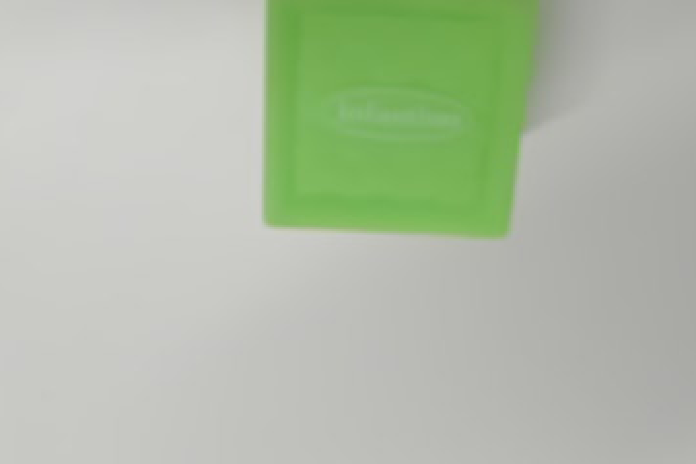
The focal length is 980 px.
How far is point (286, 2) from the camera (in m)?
0.187
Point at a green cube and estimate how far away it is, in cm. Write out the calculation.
Location: (399, 4)
Edges: (270, 53), (532, 58)
Span in the image = √((532 − 270)² + (58 − 53)²) = 262 px
True span ≈ 5.1 cm
Distance = focal length × true span ÷ span in the image = 980 × 5.1 ÷ 262 = 19.1 cm
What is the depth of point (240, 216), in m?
0.265
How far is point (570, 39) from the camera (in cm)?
24.9
